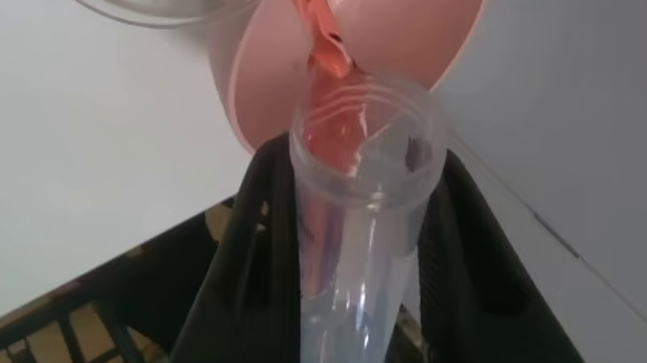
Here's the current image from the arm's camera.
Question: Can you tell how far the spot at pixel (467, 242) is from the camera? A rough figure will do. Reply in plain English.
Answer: In camera coordinates, the spot at pixel (467, 242) has a depth of 94 millimetres.

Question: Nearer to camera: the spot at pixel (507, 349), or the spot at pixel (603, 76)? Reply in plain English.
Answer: Of the spot at pixel (507, 349) and the spot at pixel (603, 76), the one in front from the camera's view is the spot at pixel (507, 349).

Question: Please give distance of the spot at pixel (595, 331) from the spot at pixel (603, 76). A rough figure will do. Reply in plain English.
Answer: A straight line from the spot at pixel (595, 331) to the spot at pixel (603, 76) would be 221 millimetres long.

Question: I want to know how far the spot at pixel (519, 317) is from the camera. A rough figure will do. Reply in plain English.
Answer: From the viewpoint of this photo, the spot at pixel (519, 317) is 79 millimetres away.

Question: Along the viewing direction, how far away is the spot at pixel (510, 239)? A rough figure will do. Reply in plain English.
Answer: The camera depth at the spot at pixel (510, 239) is 437 millimetres.

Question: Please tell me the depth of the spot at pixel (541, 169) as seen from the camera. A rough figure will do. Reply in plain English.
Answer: The camera sees the spot at pixel (541, 169) at a depth of 376 millimetres.

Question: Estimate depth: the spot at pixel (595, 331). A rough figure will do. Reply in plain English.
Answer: The spot at pixel (595, 331) is at a depth of 406 millimetres.

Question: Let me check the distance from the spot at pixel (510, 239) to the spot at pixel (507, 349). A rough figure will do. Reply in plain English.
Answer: The vector from the spot at pixel (510, 239) to the spot at pixel (507, 349) has a length of 387 millimetres.

